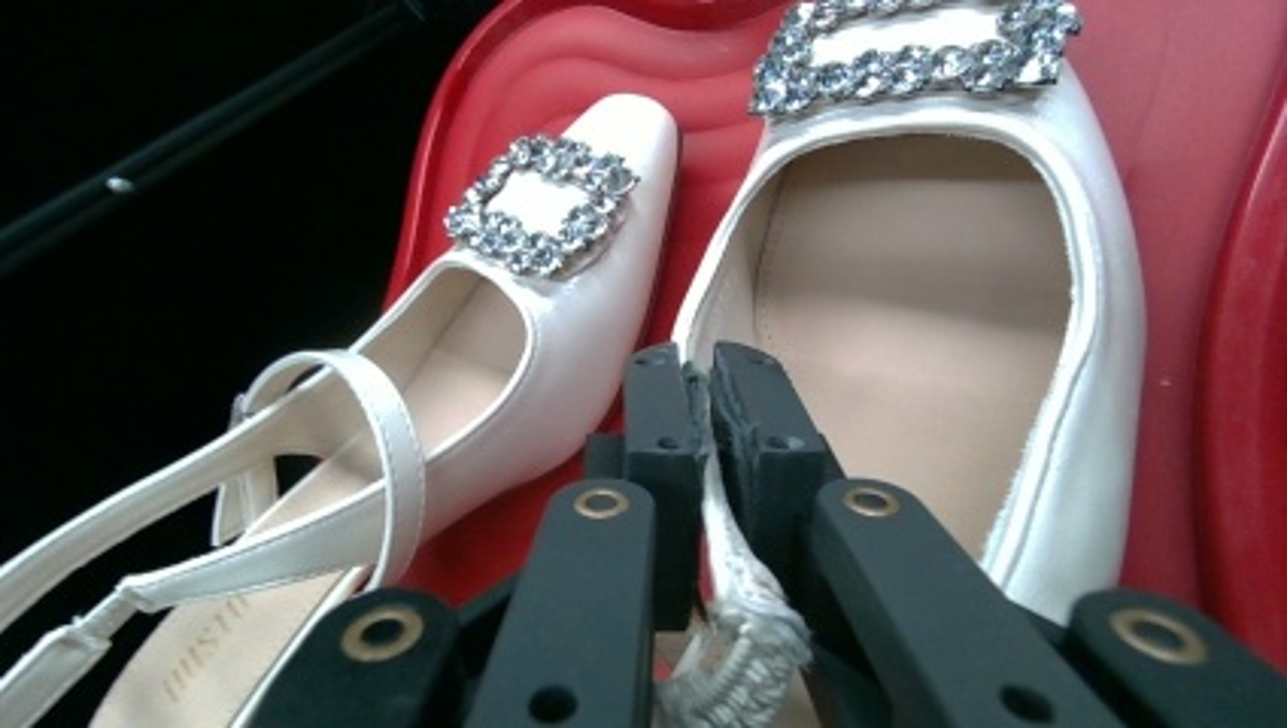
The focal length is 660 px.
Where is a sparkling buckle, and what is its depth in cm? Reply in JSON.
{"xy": [538, 253], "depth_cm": 16.9}
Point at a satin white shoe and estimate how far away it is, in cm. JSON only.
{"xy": [435, 414], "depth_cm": 20.1}
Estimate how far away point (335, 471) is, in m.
0.197
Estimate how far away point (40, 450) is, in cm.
81.8
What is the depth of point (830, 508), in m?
0.071
